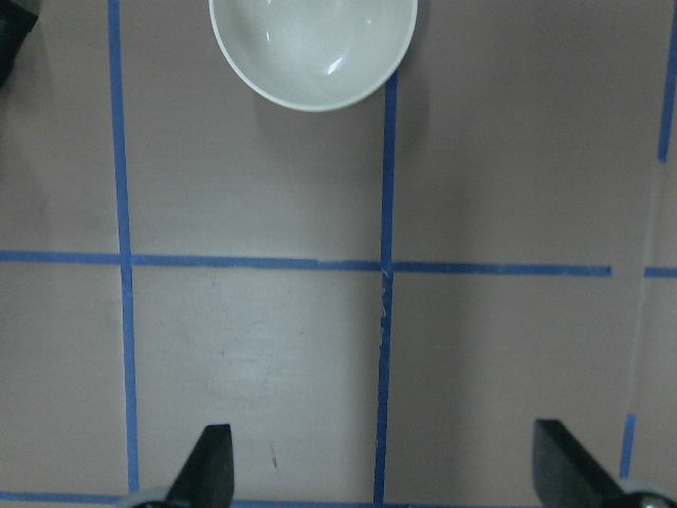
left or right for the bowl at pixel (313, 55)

left

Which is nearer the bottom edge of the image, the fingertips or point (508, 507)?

point (508, 507)

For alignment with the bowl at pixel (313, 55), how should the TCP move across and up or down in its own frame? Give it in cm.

left 3.8 / up 19.8

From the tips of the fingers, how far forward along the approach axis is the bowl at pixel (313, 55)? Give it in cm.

28.4

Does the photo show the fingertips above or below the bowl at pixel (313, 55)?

below

